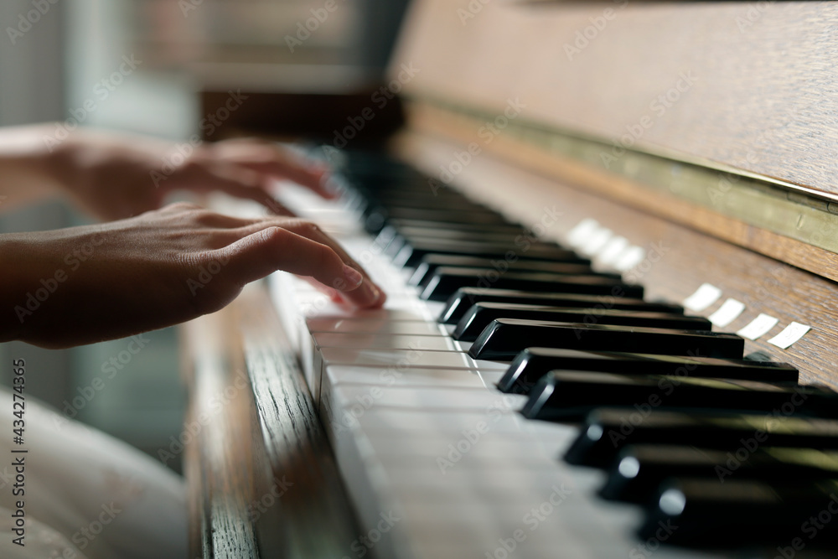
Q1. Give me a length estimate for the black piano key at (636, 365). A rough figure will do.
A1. approximately 85 mm

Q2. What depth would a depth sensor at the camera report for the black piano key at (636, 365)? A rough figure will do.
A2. approximately 335 mm

